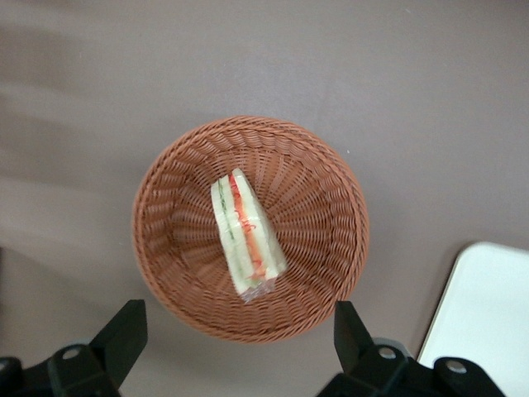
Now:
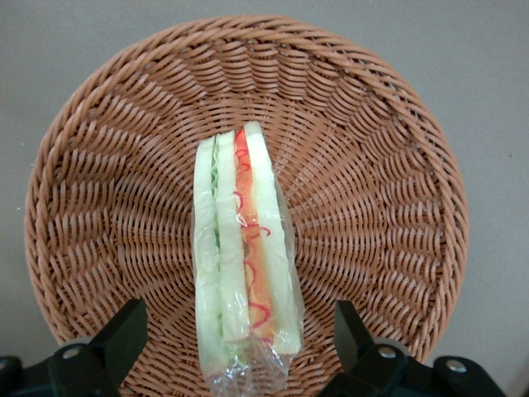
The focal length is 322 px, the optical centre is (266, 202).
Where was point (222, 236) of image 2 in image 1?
[234, 234]
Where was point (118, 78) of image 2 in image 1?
[163, 166]
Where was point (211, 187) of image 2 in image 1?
[223, 210]
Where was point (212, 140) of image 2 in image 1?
[217, 183]
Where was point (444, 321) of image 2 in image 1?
[363, 250]
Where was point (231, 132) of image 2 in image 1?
[226, 176]
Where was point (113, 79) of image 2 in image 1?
[161, 168]
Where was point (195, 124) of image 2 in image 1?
[204, 173]
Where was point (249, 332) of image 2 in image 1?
[254, 273]
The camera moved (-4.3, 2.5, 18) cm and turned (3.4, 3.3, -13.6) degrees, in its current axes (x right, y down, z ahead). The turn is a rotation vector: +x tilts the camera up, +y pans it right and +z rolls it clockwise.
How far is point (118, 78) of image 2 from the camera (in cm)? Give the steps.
Match in image 1: (163, 166)
Lens distortion: small
With the camera's turn undone = (163, 166) rotated by (-3.4, -3.3, 13.6) degrees = (152, 159)
Parallax in y = 159 - 78 = 81 px
Pixels from centre = 159 - 202 = -43 px
Depth = (focal length * move down - pixels from centre * move ahead) / parallax = (322 * 2.5 - (-43) * 18) / 81 = (805 - (-774)) / 81 = 1579 / 81 = 19.5 cm
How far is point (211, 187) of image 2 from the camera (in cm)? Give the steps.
Match in image 1: (223, 210)
Lens distortion: small
With the camera's turn undone = (223, 210) rotated by (-3.4, -3.3, 13.6) degrees = (201, 216)
Parallax in y = 216 - 187 = 29 px
Pixels from centre = 216 - 202 = 14 px
Depth = (focal length * move down - pixels from centre * move ahead) / parallax = (322 * 2.5 - 14 * 18) / 29 = (805 - 252) / 29 = 553 / 29 = 19.1 cm
